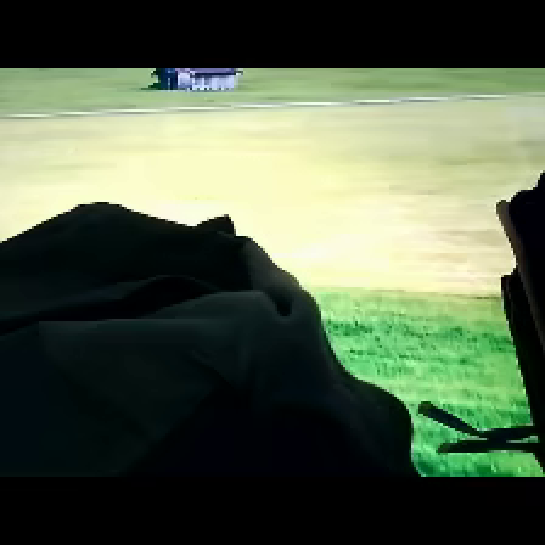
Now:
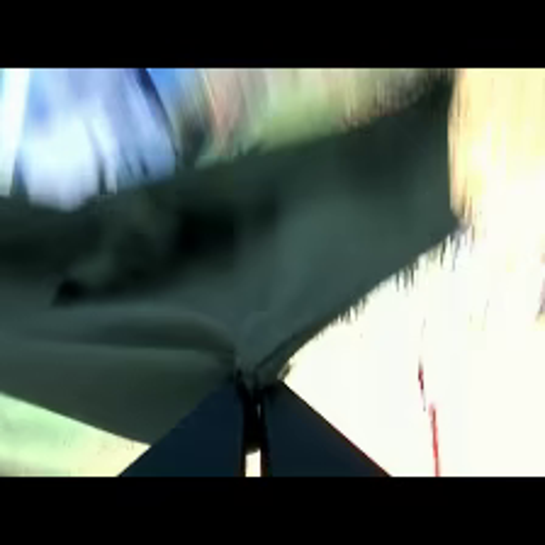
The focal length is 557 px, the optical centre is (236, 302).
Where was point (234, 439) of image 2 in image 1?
on the gripper
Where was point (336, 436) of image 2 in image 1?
on the gripper
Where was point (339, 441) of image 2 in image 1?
on the gripper
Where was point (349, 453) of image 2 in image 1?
on the gripper
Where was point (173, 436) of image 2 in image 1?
on the gripper
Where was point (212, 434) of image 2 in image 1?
on the gripper
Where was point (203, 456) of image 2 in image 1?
on the gripper
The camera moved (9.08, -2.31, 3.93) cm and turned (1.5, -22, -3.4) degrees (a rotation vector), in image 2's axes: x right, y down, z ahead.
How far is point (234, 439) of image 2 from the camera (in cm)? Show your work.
Same point in image 1: it moves with the camera, so can't triangulate
Depth ≈ 12.1 cm
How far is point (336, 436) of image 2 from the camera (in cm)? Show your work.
Same point in image 1: it moves with the camera, so can't triangulate
Depth ≈ 11.9 cm
